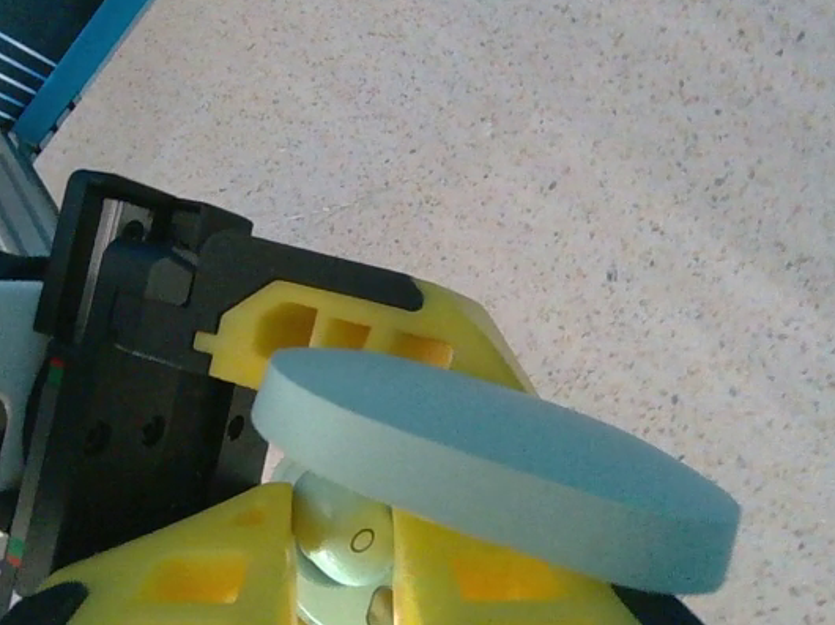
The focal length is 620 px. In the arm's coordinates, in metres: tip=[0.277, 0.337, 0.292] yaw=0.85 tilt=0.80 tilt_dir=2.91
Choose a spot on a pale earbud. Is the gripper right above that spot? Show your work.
Pale earbud: pixel (358, 534)
Spot straight below the gripper: (345, 517)
Gap right in the image ~ 0.004 m
Gap up in the image ~ -0.002 m
Image right, in the arm's axes = (cos(yaw), sin(yaw)) = (cos(0.85), sin(0.85)) = (0.660, 0.751)
Image up, in the arm's axes = (-sin(yaw), cos(yaw)) = (-0.751, 0.660)
Move = gap right * image right + gap up * image up = 0.004 * (0.660, 0.751) + (-0.002) * (-0.751, 0.660) = (0.004, 0.002) m
Goal = tip + move = (0.277, 0.337) + (0.004, 0.002) = (0.281, 0.339) m
Distance to move = sqrt(0.004**2 + 0.002**2) = 0.004 m
Lined up (within 0.02 m)? 0.004 < 0.02, so yes
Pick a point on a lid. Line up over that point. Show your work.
Lid: pixel (508, 471)
Spot straight below the gripper: (345, 517)
Gap right in the image ~ 0.030 m
Gap up in the image ~ 0.008 m
Image right, in the arm's axes = (cos(yaw), sin(yaw)) = (cos(0.85), sin(0.85)) = (0.660, 0.751)
Image up, in the arm's axes = (-sin(yaw), cos(yaw)) = (-0.751, 0.660)
Move = gap right * image right + gap up * image up = 0.030 * (0.660, 0.751) + 0.008 * (-0.751, 0.660) = (0.014, 0.028) m
Goal = tip + move = (0.277, 0.337) + (0.014, 0.028) = (0.291, 0.365) m
Distance to move = sqrt(0.014**2 + 0.028**2) = 0.031 m
Lined up before the move (within 0.02 m)? 0.031 >= 0.02, so no
